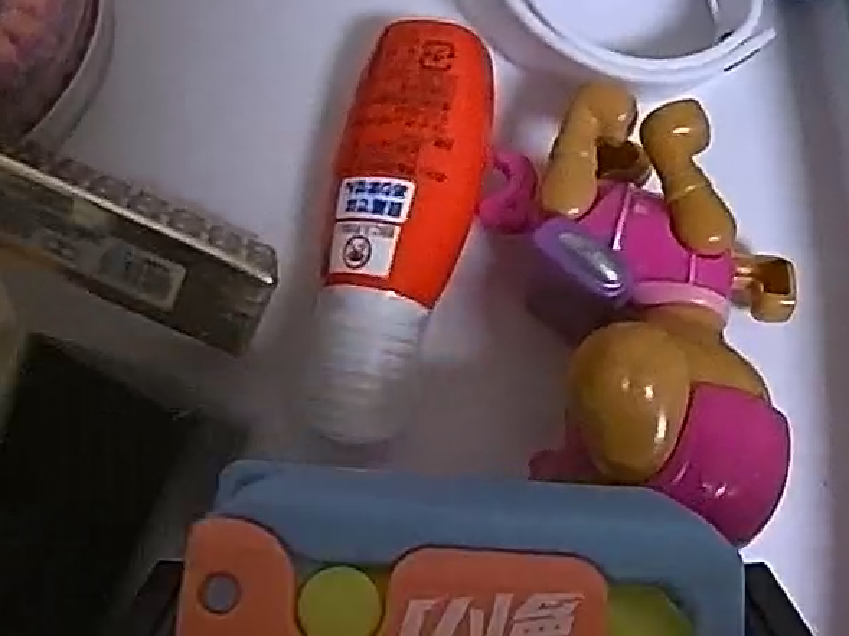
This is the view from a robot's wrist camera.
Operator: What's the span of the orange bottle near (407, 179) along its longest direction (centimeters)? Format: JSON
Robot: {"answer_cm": 7.7}
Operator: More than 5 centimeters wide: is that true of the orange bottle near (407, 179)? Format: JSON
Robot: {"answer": false}
